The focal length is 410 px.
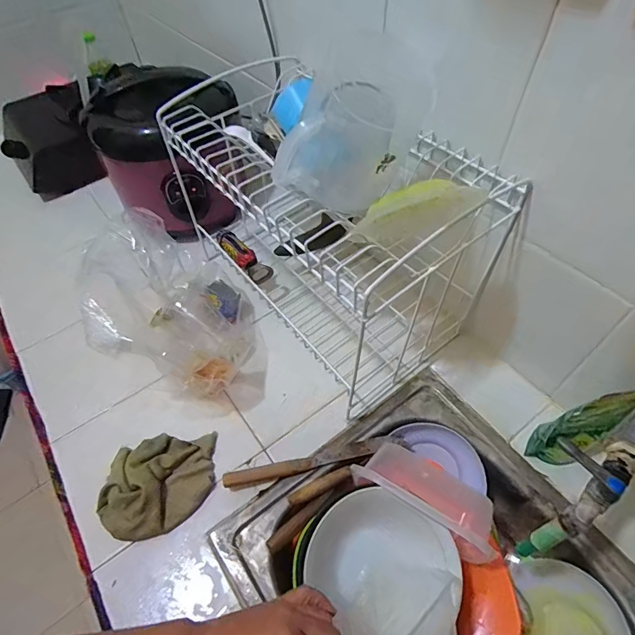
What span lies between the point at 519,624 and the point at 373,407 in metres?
0.31

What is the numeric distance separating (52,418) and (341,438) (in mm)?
442

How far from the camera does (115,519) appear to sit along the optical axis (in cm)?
52.1

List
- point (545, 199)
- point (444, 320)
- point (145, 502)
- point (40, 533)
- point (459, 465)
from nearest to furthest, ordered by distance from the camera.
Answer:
point (545, 199), point (145, 502), point (459, 465), point (444, 320), point (40, 533)

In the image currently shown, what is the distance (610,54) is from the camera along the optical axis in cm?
34.1

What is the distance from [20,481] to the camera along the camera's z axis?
1.39 meters

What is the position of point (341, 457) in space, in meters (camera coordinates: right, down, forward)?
(0.033, 0.198, 0.583)

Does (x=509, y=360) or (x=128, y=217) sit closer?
(x=128, y=217)

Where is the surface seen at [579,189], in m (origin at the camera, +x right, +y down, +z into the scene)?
(0.270, -0.131, 0.424)

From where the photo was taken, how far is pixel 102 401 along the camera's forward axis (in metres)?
0.63

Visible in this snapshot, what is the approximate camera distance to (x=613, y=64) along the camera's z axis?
344 mm

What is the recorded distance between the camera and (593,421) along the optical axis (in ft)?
1.55

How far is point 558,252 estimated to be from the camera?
48.2 centimetres

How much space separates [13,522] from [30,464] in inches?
7.14

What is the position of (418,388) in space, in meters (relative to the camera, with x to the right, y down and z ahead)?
(0.157, 0.111, 0.641)

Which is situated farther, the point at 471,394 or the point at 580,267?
the point at 471,394

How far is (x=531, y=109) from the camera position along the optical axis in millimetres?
412

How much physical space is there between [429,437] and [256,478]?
257 millimetres

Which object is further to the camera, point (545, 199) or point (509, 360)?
point (509, 360)

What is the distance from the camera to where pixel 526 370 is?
62.2cm

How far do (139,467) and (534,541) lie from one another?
46.3 cm

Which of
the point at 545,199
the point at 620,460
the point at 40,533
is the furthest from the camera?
the point at 40,533
